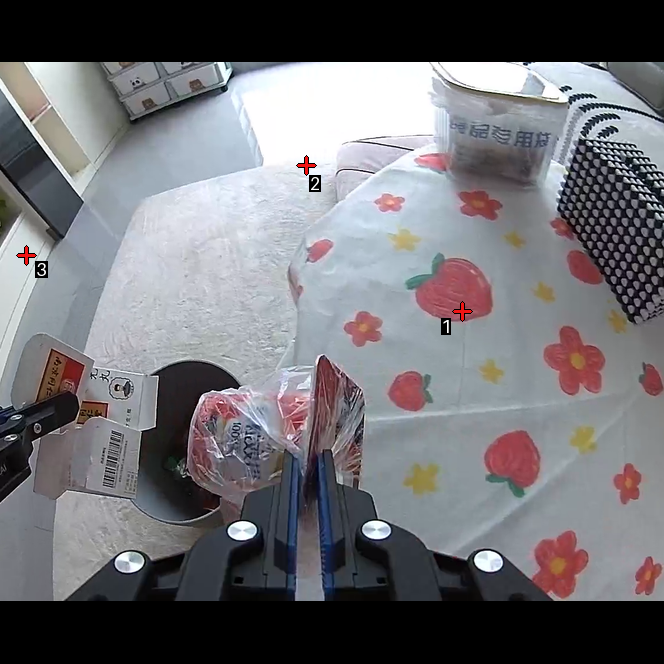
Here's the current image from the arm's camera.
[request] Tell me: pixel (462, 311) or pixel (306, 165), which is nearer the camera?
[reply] Pixel (462, 311).
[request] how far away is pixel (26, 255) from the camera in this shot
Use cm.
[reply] 109.0 cm.
